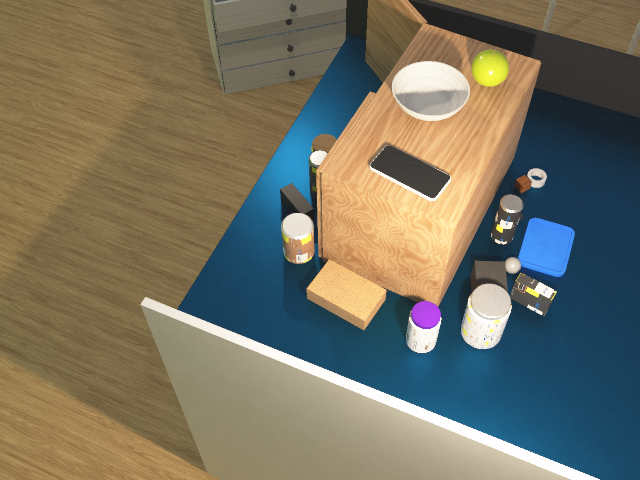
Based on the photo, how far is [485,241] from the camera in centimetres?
189.3

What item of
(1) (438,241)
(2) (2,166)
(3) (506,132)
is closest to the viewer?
(1) (438,241)

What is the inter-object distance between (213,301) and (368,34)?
2.852ft

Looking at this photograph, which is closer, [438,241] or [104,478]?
[438,241]

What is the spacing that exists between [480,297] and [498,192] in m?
0.43

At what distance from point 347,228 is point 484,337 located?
1.223 ft

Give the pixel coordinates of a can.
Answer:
[298,238]

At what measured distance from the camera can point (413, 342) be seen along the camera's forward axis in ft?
5.57

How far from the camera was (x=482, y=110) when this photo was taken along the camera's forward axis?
1.70 m

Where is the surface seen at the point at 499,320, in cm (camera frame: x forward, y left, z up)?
(163.0, -37.0, -16.6)

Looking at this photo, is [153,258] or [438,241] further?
[153,258]

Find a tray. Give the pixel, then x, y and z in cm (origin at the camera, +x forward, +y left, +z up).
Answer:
(546, 247), at (187.7, -53.8, -1.8)

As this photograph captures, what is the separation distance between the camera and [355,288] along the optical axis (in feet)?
5.81

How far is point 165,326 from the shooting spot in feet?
5.48

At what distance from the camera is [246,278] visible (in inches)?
72.52

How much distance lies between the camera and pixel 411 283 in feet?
5.75

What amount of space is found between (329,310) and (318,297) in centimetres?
4.3

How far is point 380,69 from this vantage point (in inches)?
85.65

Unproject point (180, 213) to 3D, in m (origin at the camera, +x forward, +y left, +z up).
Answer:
(3.115, 0.550, 0.104)
